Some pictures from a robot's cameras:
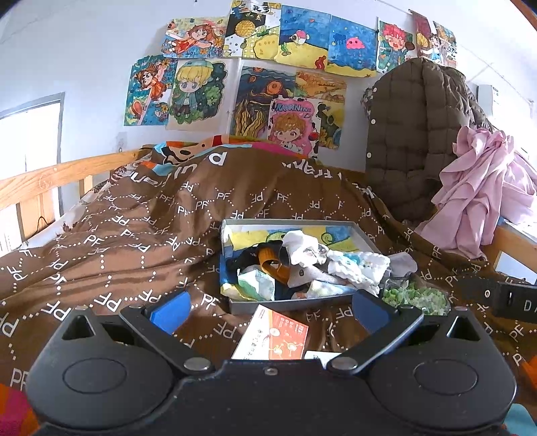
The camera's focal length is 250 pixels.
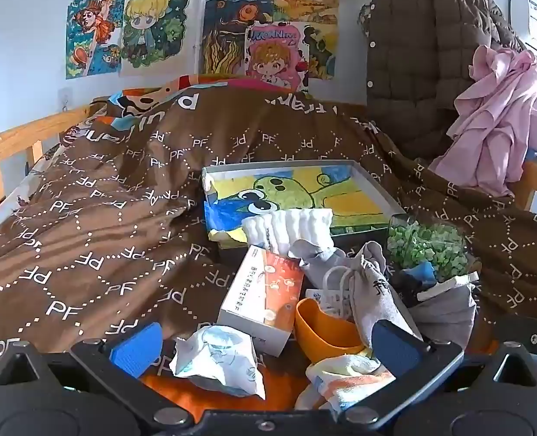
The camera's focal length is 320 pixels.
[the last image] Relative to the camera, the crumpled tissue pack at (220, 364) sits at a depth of 25.5cm.
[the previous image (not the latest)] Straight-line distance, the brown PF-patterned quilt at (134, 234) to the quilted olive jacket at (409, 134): 88.9cm.
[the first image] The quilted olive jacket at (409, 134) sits 74.6cm from the camera.
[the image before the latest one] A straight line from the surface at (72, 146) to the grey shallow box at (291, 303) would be 144.4cm long.
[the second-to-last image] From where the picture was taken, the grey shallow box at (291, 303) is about 40.1cm away.
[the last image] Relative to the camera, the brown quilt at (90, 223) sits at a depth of 39.8cm.
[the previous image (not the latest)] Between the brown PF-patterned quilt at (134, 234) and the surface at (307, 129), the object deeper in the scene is the surface at (307, 129).
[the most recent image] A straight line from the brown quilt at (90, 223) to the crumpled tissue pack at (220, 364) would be 27.6cm long.
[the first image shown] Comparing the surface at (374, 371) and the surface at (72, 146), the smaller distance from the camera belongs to the surface at (374, 371).
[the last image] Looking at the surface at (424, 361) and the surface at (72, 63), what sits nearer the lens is the surface at (424, 361).
